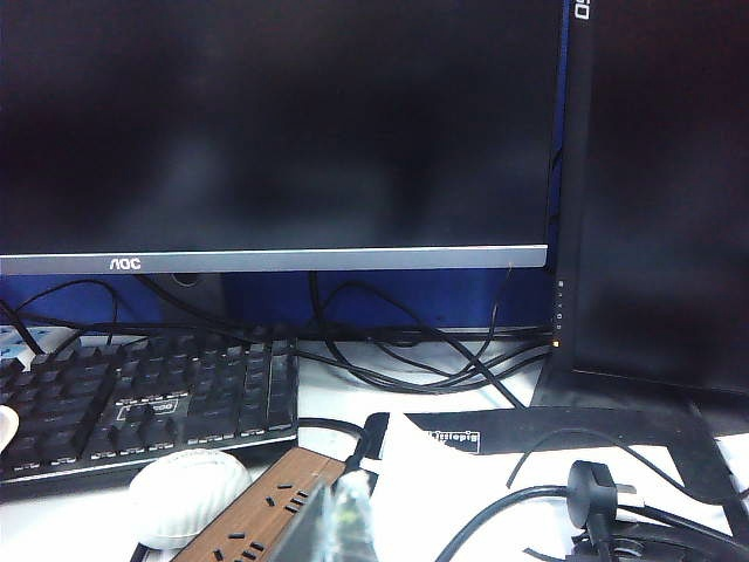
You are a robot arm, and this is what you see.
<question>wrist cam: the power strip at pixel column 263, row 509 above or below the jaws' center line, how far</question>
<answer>Down by 0.189 m</answer>
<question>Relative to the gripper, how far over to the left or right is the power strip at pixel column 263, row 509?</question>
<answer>Left by 0.060 m</answer>
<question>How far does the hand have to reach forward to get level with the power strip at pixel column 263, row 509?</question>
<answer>0.127 m</answer>
